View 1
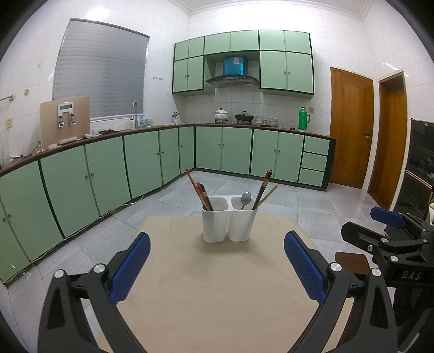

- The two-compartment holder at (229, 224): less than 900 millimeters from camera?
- Yes
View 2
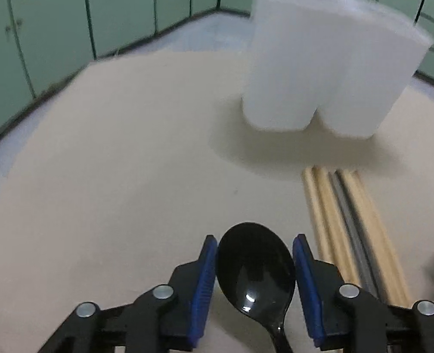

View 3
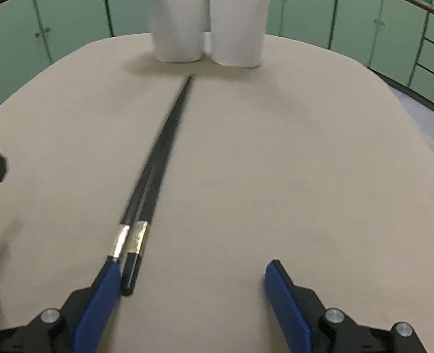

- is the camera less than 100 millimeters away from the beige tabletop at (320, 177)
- No
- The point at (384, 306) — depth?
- Approximately 105 millimeters.
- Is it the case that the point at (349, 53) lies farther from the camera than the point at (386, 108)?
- Yes
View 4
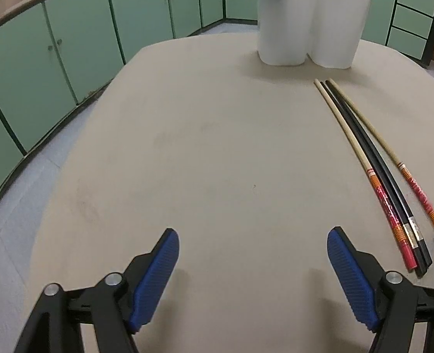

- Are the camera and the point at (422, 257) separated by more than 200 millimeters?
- No
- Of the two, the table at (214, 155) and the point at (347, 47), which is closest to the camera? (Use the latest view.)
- It looks like the table at (214, 155) is nearer.
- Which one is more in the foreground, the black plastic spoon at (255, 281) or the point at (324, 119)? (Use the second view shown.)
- The black plastic spoon at (255, 281) is closer to the camera.
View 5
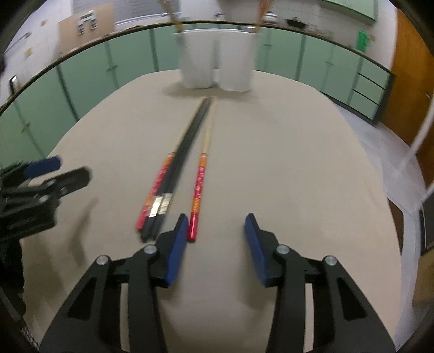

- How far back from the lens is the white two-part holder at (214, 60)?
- Maybe 247 millimeters.
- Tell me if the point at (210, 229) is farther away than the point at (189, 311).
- Yes
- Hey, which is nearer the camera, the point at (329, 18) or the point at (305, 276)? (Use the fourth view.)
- the point at (305, 276)
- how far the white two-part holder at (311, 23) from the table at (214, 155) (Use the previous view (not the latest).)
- Around 214 millimeters, point to point.
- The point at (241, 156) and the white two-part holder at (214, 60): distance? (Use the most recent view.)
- Around 207 millimeters, point to point.
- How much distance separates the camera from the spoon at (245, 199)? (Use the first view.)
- The depth is 479 millimeters.
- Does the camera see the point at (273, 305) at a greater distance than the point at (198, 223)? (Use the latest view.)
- No
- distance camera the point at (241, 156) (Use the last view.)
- The camera is 173 millimeters from the point at (241, 156).
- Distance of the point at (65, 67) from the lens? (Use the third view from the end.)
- It's 341 millimeters away.
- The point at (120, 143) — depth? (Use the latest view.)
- About 193 millimeters from the camera.
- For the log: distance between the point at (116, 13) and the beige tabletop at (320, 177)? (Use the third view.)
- approx 1649 millimeters
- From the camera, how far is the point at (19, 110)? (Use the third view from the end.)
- It's 251 millimeters away.
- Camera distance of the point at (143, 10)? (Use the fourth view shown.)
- 1268 millimeters from the camera.
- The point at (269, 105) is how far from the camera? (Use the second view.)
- Depth: 207 millimeters.
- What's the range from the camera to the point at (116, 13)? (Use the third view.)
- Looks like 1277 millimeters.
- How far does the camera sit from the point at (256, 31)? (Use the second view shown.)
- Depth: 165 millimeters.
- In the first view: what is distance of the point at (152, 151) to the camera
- Roughly 1754 millimeters.
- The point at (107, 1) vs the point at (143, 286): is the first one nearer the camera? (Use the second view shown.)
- No
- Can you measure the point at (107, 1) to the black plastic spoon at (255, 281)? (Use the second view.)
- ~1566 millimeters
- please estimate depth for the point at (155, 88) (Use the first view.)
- Maybe 2180 millimeters.
